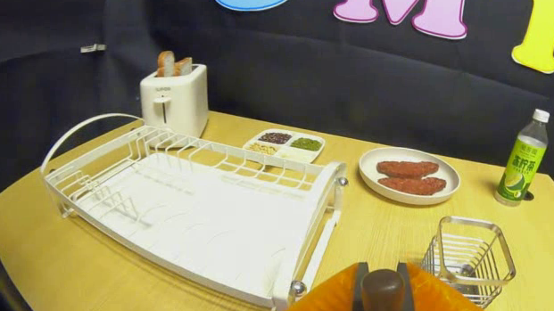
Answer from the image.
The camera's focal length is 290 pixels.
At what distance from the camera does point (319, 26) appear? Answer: about 65.2 centimetres
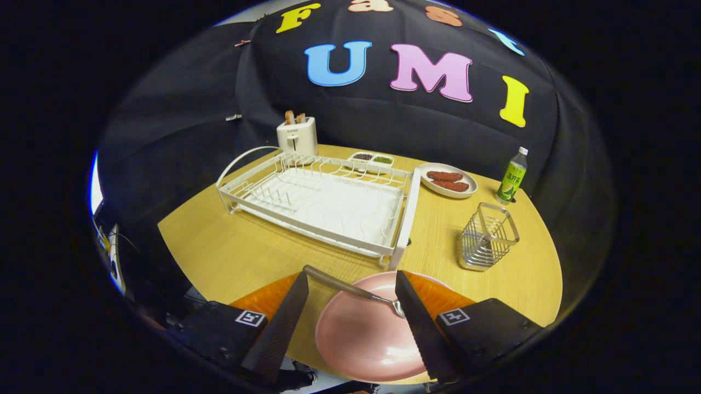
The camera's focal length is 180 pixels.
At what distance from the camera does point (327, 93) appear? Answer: about 61.9 centimetres
